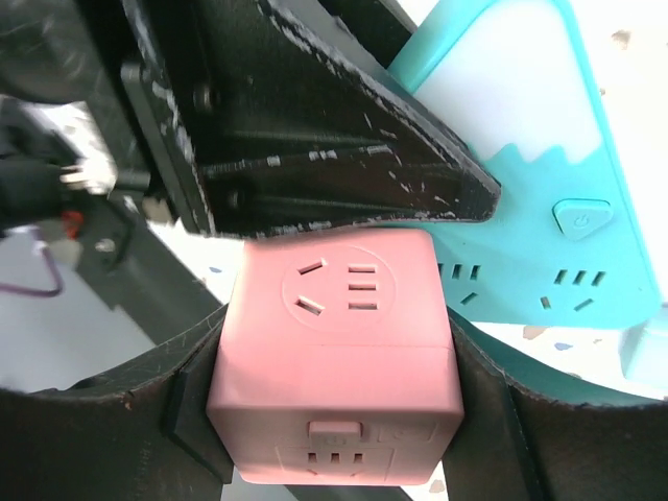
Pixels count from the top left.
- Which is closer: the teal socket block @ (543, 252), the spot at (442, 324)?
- The spot at (442, 324).
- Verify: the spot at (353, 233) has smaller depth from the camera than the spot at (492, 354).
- No.
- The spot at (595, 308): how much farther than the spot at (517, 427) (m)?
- 0.081 m.
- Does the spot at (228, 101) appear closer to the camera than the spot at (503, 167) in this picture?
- Yes.
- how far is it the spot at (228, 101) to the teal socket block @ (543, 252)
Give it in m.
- 0.106 m.
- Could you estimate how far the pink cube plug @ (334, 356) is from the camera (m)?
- 0.099 m.
